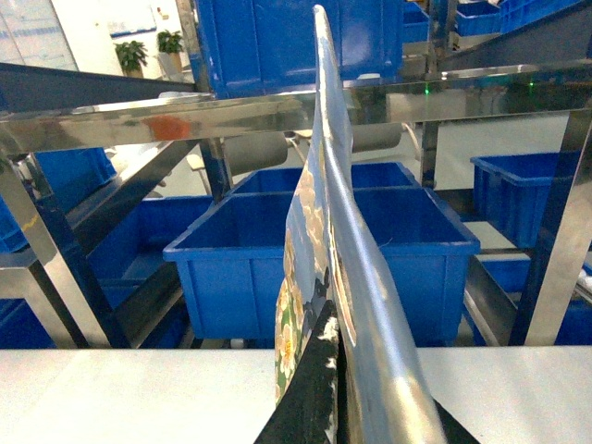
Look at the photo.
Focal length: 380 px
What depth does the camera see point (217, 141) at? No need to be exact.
112 cm
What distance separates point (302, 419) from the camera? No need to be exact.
6 cm
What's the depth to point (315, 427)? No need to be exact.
6 cm
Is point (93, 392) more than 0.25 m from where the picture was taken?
yep
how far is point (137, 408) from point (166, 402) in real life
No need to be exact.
4 cm
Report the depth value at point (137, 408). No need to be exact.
48 cm
